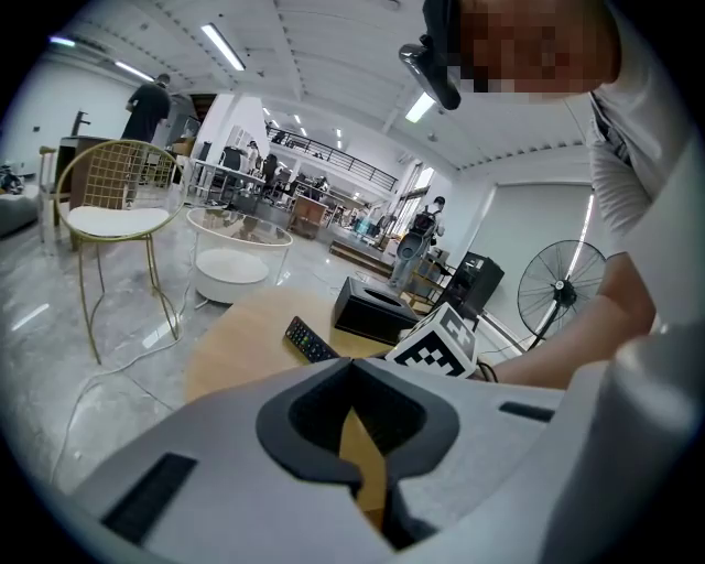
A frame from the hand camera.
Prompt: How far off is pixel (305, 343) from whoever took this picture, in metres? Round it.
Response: Roughly 0.3 meters.

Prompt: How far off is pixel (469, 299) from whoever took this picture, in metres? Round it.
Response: Roughly 1.7 meters.

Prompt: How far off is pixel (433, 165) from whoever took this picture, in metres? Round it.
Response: Roughly 3.1 meters.

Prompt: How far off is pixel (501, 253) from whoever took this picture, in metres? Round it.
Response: Roughly 2.0 meters.

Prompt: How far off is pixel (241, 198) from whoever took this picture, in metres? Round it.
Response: Roughly 3.2 meters.

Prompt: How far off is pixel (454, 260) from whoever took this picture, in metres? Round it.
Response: Roughly 2.7 meters.

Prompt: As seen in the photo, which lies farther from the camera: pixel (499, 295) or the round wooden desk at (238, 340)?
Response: Pixel (499, 295).

